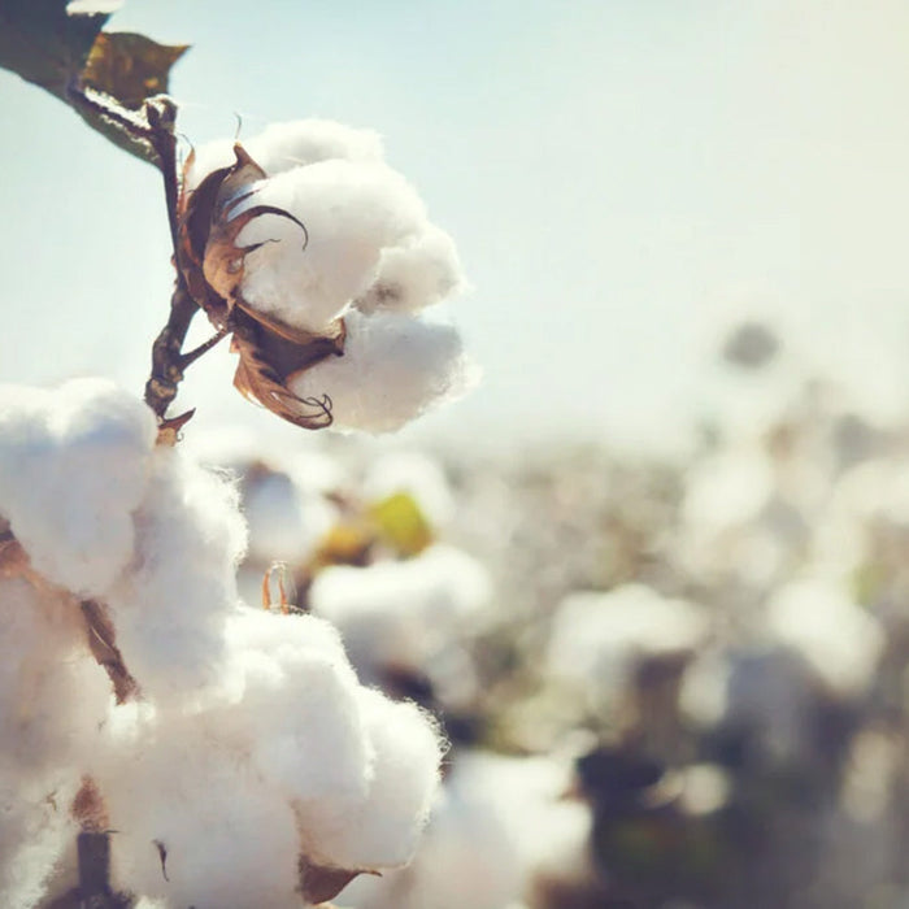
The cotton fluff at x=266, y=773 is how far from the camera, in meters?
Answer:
0.326 meters
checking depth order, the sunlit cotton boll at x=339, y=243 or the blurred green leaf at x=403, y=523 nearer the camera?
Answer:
the sunlit cotton boll
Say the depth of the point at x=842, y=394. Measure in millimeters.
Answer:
608 millimeters
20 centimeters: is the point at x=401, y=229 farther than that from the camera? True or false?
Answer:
true
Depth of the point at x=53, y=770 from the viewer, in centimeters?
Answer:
32.7 centimeters
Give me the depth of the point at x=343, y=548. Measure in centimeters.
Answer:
58.0 centimeters
